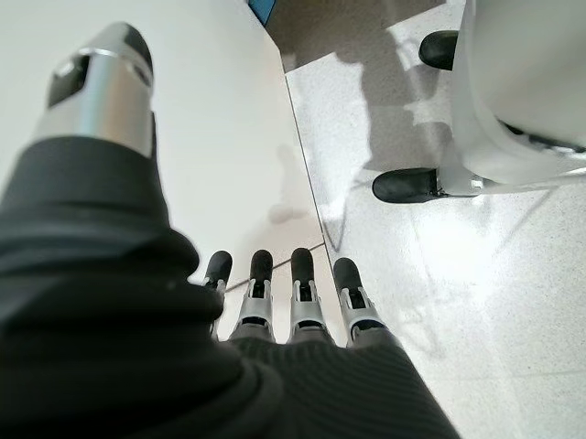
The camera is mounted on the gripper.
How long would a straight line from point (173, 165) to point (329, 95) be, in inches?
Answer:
About 19.4 in, straight-line.
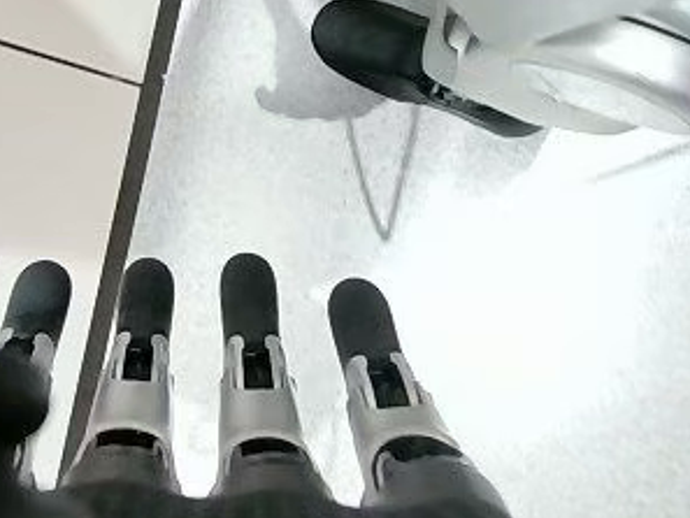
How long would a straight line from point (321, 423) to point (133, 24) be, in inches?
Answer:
About 13.6 in, straight-line.
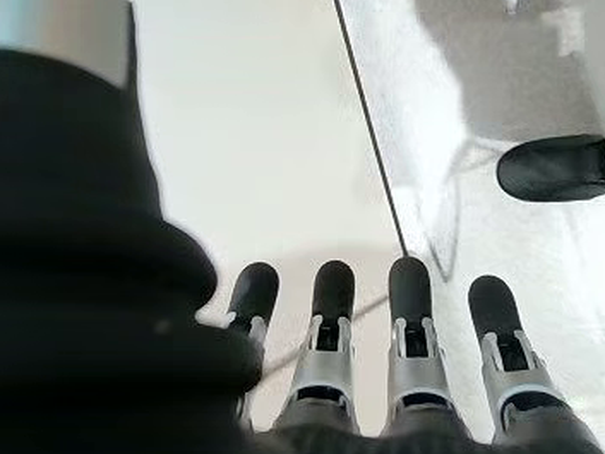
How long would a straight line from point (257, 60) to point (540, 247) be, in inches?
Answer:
About 14.6 in, straight-line.
